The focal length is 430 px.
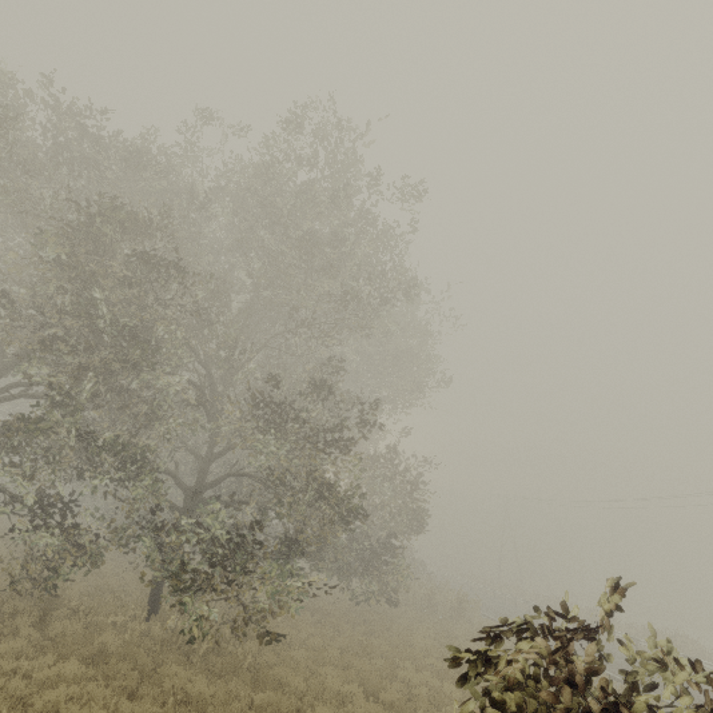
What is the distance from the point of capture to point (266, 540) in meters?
13.4

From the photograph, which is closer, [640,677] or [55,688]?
[640,677]

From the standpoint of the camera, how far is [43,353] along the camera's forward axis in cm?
994

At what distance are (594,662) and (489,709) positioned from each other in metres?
1.38

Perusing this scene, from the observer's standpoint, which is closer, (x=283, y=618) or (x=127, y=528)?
(x=127, y=528)

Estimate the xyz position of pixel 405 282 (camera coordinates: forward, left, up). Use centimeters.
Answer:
(1749, -199, 294)

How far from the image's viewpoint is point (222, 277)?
14.1 meters

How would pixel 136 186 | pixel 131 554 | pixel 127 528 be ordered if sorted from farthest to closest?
pixel 131 554 > pixel 136 186 > pixel 127 528

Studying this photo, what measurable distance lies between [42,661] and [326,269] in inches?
463

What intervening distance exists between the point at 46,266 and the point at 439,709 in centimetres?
1472

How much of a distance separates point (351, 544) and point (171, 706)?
475 inches

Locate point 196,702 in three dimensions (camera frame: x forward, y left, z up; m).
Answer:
(8.22, 3.22, -7.00)

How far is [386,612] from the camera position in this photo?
2138 cm

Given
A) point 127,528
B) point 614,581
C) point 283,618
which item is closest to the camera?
point 614,581

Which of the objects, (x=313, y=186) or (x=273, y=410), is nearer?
(x=273, y=410)

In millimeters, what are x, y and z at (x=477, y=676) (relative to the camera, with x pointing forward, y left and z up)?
(4097, -1225, -3243)

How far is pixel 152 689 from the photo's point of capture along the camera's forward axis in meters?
7.96

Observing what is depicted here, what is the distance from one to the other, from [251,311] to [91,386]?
657 cm

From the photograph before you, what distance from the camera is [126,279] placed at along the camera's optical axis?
10089 mm

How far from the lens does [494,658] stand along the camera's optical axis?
406 centimetres

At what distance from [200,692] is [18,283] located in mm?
12221

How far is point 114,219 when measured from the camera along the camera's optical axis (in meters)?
10.1

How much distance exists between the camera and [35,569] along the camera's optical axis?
10.3 meters
